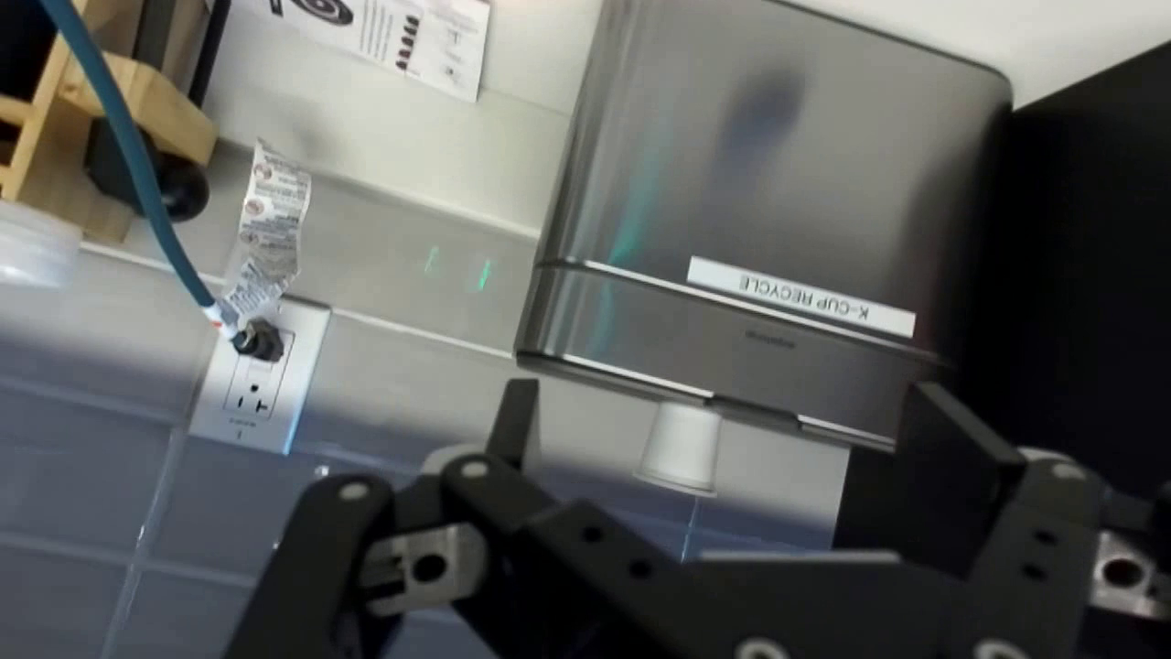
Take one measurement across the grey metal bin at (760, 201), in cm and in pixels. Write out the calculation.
Real size: about 21.9 cm
Edge pixels: (562, 164), (965, 270)
Size in pixels = sqrt((965 - 562)^2 + (270 - 164)^2) = 417 px
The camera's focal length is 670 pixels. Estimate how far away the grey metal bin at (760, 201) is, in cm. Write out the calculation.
Distance from the camera = focal length * real size / size in pixels = 670 * 21.9 / 417 = 35.2 cm
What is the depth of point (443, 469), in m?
0.114
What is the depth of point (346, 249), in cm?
52.0
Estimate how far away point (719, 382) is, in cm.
32.6
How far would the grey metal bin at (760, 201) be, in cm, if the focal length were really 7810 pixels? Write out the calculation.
Distance from the camera = focal length * real size / size in pixels = 7810 * 21.9 / 417 = 410.2 cm
